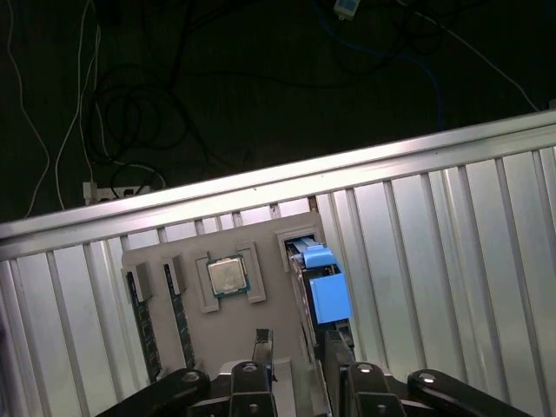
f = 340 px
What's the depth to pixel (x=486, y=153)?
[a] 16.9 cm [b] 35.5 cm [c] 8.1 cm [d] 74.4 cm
[b] 35.5 cm
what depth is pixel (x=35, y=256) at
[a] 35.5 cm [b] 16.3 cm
[a] 35.5 cm
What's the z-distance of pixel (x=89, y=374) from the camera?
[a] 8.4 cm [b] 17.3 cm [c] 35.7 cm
[c] 35.7 cm
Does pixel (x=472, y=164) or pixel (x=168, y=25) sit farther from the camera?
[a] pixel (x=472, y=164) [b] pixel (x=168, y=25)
[b] pixel (x=168, y=25)
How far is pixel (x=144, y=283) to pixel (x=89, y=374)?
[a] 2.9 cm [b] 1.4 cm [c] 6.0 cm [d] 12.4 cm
[d] 12.4 cm
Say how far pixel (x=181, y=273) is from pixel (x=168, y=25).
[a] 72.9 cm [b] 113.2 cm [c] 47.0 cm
[b] 113.2 cm
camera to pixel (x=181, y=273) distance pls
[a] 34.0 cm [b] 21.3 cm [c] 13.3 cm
[a] 34.0 cm
